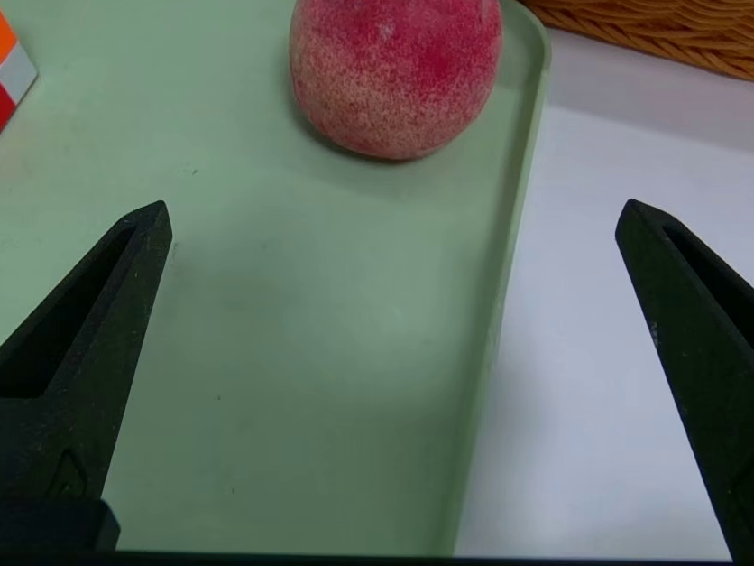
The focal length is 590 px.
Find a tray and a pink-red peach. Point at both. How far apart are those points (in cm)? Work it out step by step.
Tray: at (294, 450), depth ≈ 16.8 cm
Pink-red peach: at (394, 36), depth ≈ 16.6 cm
Gap in the image plane ≈ 12.2 cm
Depth gap = 16.8 - 16.6 = 0.2 cm
Total distance = √(gap in the image plane² + depth gap²) = √(12.2² + 0.2²) = 12.2 cm
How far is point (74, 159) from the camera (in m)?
0.22
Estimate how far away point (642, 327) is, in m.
0.19
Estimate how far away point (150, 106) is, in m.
0.23
